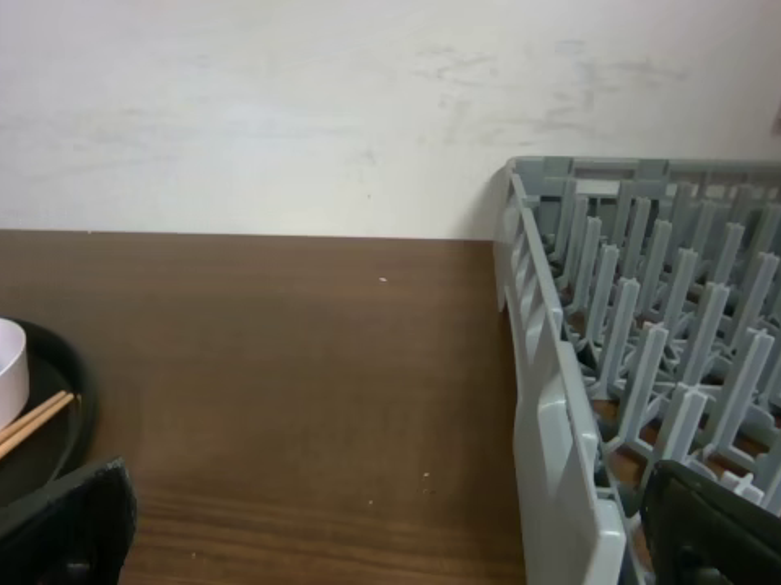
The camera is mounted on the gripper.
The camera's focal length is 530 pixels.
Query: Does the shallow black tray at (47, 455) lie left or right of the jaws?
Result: Left
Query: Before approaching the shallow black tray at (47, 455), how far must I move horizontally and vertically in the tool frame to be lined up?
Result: 21.3 cm to the left; 16.3 cm down
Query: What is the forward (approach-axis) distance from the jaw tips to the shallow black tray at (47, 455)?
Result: Around 18.6 cm
